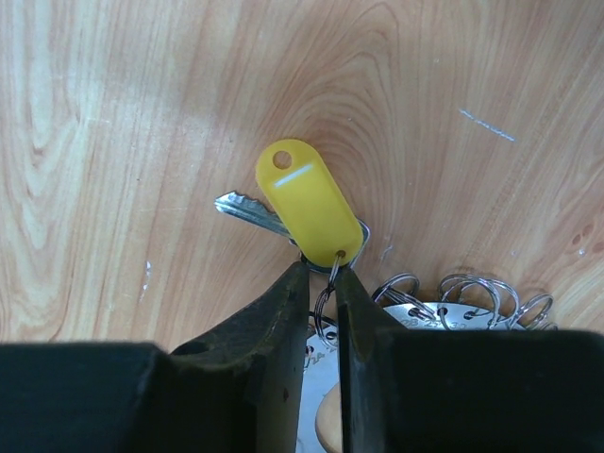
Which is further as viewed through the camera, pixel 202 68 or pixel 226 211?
pixel 226 211

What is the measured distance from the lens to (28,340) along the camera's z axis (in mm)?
165

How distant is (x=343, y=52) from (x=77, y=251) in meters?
0.11

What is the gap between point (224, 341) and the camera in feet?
0.27

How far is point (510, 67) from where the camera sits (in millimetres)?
119

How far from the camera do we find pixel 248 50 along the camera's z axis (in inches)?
4.62

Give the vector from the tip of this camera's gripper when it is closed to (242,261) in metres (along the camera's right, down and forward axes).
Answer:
(-0.029, -0.004, 0.001)

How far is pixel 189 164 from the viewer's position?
13.3 centimetres

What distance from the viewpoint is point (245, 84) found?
121 mm

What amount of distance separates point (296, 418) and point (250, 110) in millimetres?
91

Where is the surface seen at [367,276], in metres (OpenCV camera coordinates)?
(0.025, 0.019, 0.154)

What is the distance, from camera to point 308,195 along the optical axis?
131 mm

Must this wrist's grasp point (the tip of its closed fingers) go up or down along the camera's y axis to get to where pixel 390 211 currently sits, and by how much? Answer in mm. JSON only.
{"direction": "up", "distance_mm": 22}

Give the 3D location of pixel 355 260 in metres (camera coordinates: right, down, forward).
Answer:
(0.020, 0.012, 0.147)

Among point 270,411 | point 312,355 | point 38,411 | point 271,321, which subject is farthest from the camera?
point 312,355

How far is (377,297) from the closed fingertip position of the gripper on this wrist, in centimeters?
2.6

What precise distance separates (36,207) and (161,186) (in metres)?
0.04

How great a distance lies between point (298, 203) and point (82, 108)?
70 mm

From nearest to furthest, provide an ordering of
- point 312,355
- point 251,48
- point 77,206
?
point 251,48 → point 77,206 → point 312,355

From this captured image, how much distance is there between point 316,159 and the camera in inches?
5.01

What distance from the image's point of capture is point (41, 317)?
0.16 metres

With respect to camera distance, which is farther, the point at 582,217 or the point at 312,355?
the point at 312,355

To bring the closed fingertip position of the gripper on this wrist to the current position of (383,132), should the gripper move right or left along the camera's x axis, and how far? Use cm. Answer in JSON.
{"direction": "right", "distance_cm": 1.9}

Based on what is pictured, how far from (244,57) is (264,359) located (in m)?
0.09

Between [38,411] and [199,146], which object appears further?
[199,146]

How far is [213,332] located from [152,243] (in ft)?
0.22

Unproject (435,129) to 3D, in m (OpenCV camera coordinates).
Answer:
(0.043, -0.031, 0.128)
